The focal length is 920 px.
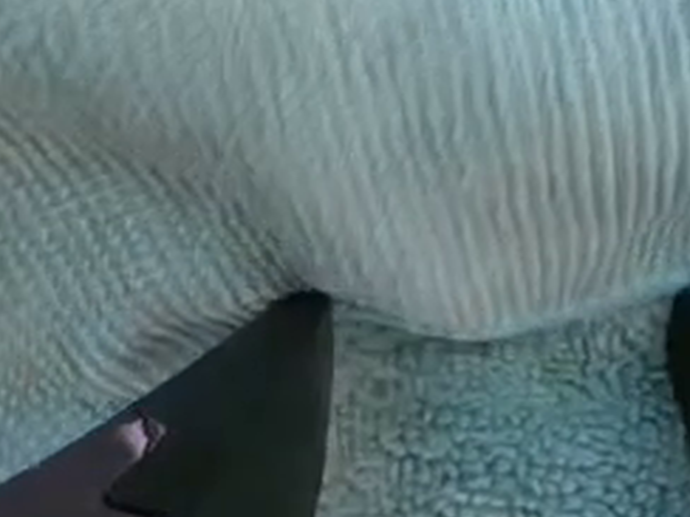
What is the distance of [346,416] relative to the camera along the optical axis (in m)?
0.106

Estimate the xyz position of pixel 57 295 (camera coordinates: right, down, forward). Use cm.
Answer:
(-3.0, 0.4, 10.1)

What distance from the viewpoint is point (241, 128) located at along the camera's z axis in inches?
3.56

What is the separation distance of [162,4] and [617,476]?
0.231ft

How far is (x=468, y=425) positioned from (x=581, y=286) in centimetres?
2.2

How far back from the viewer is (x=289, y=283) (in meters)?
0.099

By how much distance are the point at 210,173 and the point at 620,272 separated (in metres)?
0.043

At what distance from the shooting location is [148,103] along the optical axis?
0.091 metres

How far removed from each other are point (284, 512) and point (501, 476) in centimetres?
3.0

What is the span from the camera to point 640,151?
85 mm

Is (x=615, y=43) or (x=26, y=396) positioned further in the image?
(x=26, y=396)

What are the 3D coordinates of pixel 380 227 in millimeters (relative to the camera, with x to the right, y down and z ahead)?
(4, -3, 92)

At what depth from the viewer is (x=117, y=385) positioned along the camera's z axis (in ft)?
0.341

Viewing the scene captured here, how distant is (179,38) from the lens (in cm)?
8.9

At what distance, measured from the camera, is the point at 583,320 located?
0.334 feet

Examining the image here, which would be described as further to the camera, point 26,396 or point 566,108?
point 26,396

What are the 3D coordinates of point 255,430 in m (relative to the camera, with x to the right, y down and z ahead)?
(-0.007, 0.014, 0.076)

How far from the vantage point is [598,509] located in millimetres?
104

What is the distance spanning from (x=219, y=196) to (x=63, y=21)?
0.073 feet

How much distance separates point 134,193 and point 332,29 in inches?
1.05
